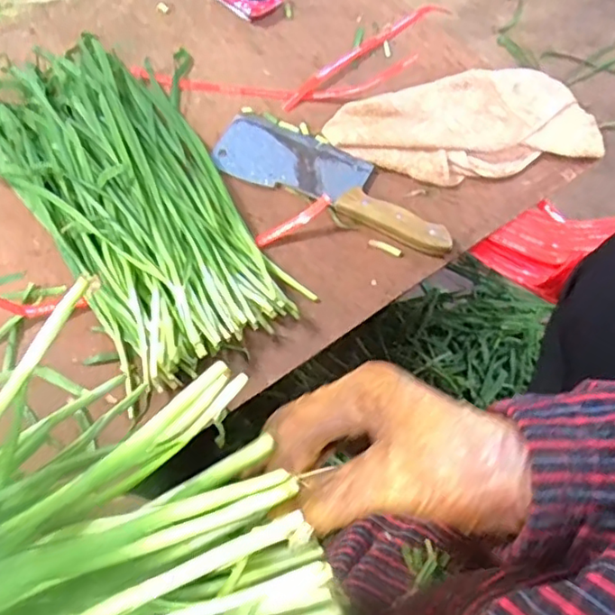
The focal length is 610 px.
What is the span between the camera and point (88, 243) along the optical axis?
22.14 inches

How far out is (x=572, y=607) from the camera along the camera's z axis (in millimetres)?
232

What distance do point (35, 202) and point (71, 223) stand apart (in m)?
0.057

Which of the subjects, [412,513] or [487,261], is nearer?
[412,513]

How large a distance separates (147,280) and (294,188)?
0.190m

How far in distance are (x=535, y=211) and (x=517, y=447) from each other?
0.453 m

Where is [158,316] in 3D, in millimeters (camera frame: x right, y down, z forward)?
(-132, 8, 540)

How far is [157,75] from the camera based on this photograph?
28.58 inches

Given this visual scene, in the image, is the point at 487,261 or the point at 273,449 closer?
the point at 273,449

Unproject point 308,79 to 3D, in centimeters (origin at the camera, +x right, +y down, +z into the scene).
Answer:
(0.2, -27.0, 72.5)

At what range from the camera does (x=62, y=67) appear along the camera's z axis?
0.672 m

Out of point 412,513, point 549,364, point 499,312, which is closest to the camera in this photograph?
point 412,513

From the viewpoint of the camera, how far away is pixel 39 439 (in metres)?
0.331

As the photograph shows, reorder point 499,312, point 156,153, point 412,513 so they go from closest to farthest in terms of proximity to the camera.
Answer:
point 412,513, point 156,153, point 499,312

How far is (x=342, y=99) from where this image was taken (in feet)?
2.326

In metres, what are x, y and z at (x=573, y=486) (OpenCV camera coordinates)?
(0.115, 0.077, 0.263)

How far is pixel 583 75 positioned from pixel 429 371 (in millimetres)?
849

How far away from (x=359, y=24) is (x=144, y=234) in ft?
1.360

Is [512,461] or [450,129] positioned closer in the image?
[512,461]

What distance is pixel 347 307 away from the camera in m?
0.587

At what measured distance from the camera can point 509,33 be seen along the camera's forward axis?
1.309 meters

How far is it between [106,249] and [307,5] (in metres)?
0.464

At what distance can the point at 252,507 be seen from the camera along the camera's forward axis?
0.811ft
